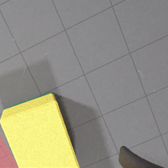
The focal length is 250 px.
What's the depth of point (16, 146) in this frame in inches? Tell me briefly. Point (16, 146) sits about 9.0 inches away.
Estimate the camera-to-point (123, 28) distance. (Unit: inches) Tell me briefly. That's 10.7 inches.
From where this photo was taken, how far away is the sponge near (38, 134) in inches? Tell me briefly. 9.1 inches, roughly.
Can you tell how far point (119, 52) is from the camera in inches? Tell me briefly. Looks like 10.8 inches.
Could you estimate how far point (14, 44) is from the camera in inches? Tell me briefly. Its depth is about 9.8 inches.
